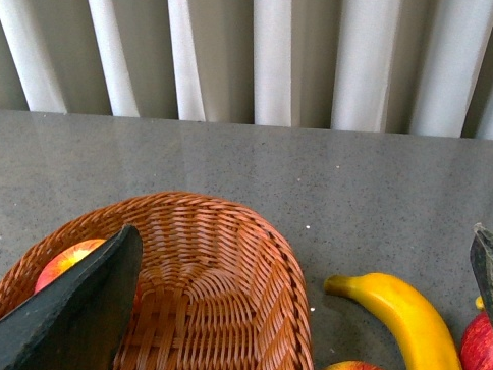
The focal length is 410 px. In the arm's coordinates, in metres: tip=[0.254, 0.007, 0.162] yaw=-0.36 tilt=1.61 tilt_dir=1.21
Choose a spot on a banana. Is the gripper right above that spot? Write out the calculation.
Banana: pixel (408, 326)
Where the gripper would land: below the image
Error right in the image ≈ 0.115 m
Error up in the image ≈ 0.146 m
Image right, in the arm's axes = (cos(yaw), sin(yaw)) = (cos(-0.36), sin(-0.36)) = (0.936, -0.352)
Image up, in the arm's axes = (-sin(yaw), cos(yaw)) = (0.352, 0.936)
Move = error right × image right + error up × image up = 0.115 × (0.936, -0.352) + 0.146 × (0.352, 0.936) = (0.159, 0.096) m
Goal = tip + move = (0.254, 0.007) + (0.159, 0.096) = (0.413, 0.103) m
Distance to move = √(0.159² + 0.096²) = 0.186 m
Lined up (within 0.02 m)? 0.186 ≥ 0.02, so no
